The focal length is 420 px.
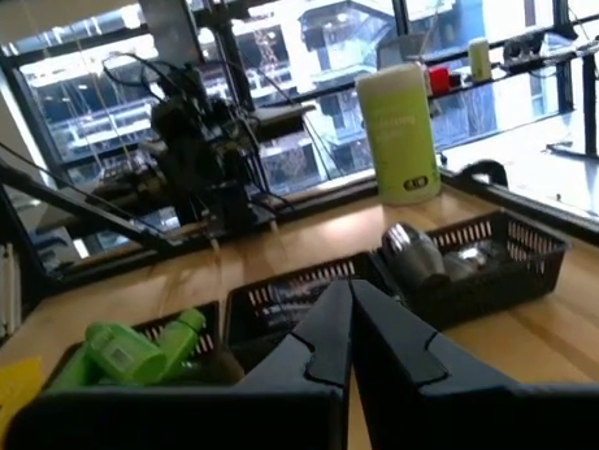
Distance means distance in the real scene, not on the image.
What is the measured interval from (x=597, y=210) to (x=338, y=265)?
233.9cm

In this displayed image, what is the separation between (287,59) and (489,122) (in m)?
1.890

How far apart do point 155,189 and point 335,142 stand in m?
2.673

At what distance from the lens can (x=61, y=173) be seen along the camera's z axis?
344.3 centimetres

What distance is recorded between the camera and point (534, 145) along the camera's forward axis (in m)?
3.449

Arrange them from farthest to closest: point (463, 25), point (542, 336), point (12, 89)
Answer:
point (463, 25), point (12, 89), point (542, 336)

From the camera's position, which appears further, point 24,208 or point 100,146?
point 100,146

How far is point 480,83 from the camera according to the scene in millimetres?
2298

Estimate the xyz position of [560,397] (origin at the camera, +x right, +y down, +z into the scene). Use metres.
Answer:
(0.022, 0.014, 0.034)

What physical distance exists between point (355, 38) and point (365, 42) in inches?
3.76

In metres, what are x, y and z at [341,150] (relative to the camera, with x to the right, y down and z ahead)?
(0.359, -0.638, 3.597)

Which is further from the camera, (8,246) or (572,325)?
(8,246)

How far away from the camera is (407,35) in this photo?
331.5cm

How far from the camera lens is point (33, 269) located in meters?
0.704

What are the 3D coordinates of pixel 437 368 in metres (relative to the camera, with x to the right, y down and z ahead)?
(0.020, 0.021, 0.061)

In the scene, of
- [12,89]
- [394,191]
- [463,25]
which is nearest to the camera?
[394,191]

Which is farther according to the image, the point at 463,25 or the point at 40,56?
the point at 463,25

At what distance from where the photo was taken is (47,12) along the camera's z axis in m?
3.058

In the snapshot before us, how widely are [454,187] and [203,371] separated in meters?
0.526

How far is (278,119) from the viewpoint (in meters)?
1.201

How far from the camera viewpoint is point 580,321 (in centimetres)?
33.3

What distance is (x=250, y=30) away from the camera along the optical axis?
3415 millimetres

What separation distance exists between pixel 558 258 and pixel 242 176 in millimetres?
509
